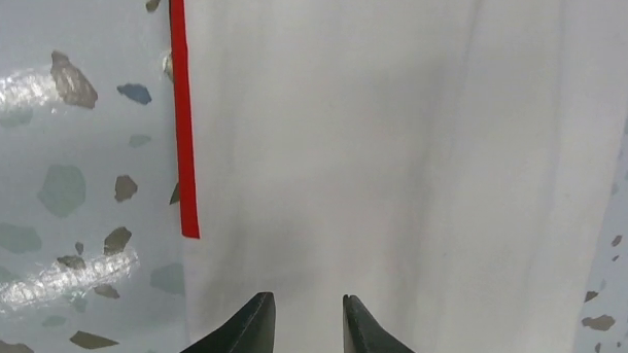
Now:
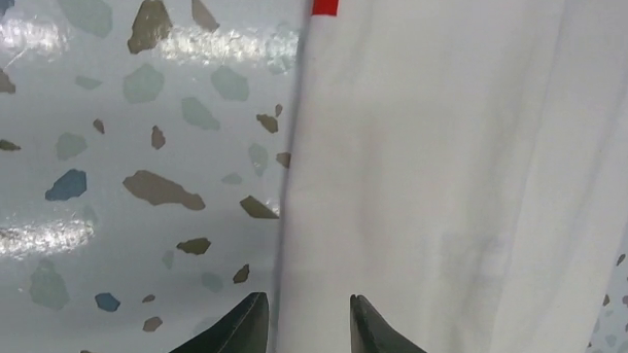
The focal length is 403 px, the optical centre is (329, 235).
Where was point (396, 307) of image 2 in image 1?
out of view
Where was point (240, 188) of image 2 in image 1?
[65, 327]
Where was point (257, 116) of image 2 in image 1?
[58, 260]
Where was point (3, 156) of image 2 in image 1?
out of view
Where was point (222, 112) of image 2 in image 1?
[19, 266]
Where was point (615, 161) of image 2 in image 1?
[525, 186]
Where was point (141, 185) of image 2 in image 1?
out of view
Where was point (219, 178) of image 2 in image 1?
[39, 324]
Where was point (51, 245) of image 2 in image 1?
out of view
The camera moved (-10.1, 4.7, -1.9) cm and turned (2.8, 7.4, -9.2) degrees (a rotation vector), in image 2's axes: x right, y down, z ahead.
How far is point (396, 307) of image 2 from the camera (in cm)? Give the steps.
Match in image 1: out of view, so can't triangulate
Depth ≈ 22.2 cm
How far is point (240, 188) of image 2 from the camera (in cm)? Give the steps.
Match in image 1: (65, 327)
Lens distortion: small
Without the rotation = (65, 327) rotated by (-2.8, -7.4, 9.2) degrees = (-35, 306)
Parallax in x = -35 - 240 = -275 px
Pixels from centre = -35 - 329 = -364 px
Depth = (focal length * move right - pixels from centre * move ahead) / parallax = (403 * (-10.1) - (-364) * (-1.9)) / (-275) = (-4070.3 - 691.6) / (-275) = -4761.9 / (-275) = 17.3 cm
